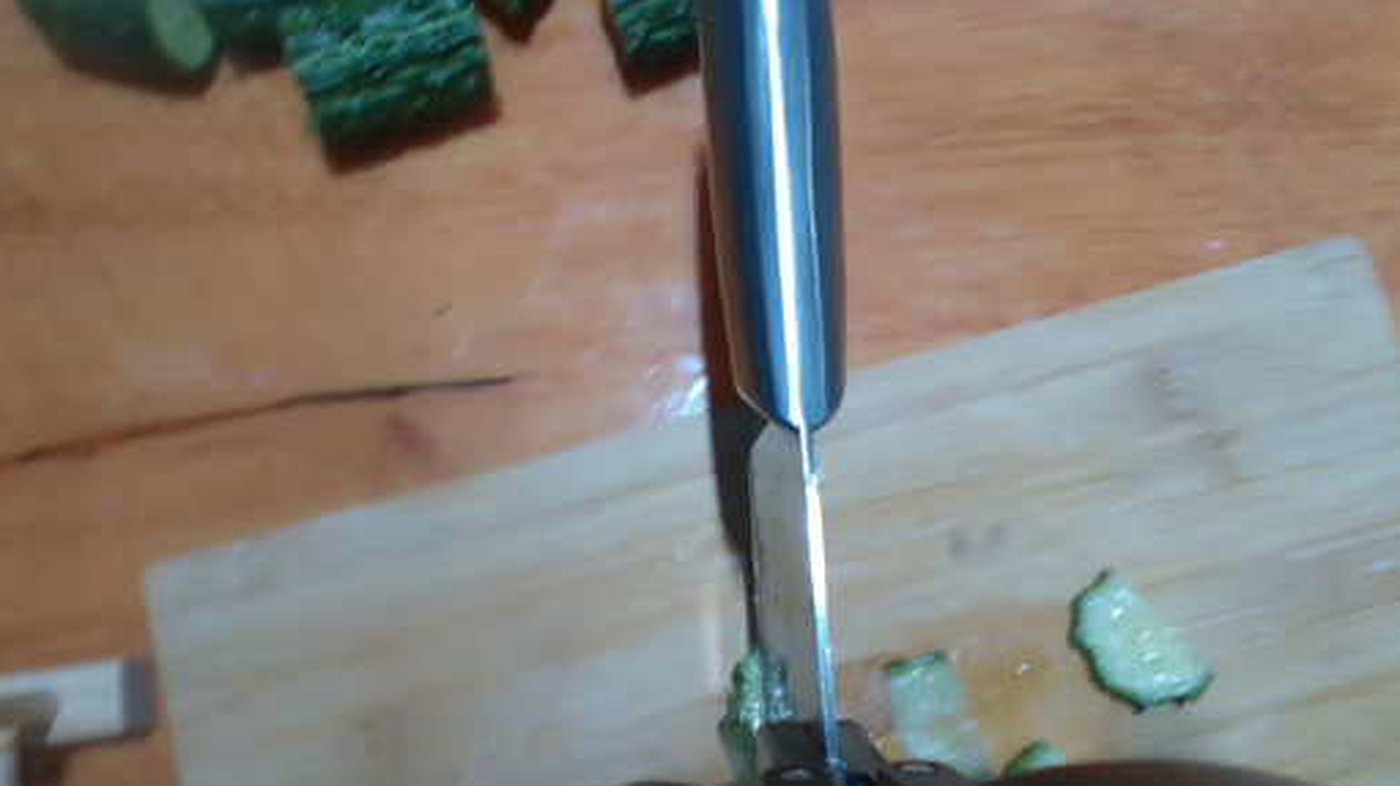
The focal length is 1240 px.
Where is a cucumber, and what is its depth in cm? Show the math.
Location: (1146, 666)
Opposite edges: (1077, 599), (1180, 702)
Span in the image = sqrt((1180 - 1077)**2 + (702 - 599)**2) = 146 px
Physical span ~ 3.7 cm
Depth = focal length * physical span / span in the image = 1240 * 3.7 / 146 = 31.4 cm
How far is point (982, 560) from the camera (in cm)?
33.9
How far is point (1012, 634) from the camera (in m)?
0.336
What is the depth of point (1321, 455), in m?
0.337
